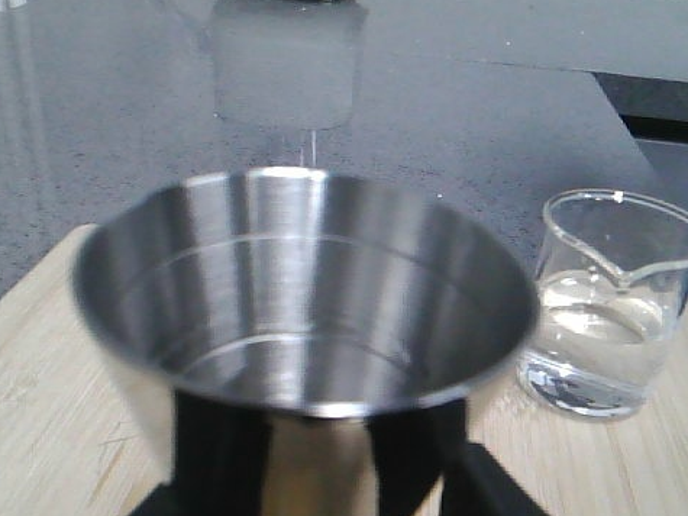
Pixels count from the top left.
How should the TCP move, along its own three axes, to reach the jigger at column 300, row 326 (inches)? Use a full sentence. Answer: Expressed in the hand's own frame, the displacement to the jigger is 0.2 inches to the left, 1.2 inches up and 0.1 inches back.
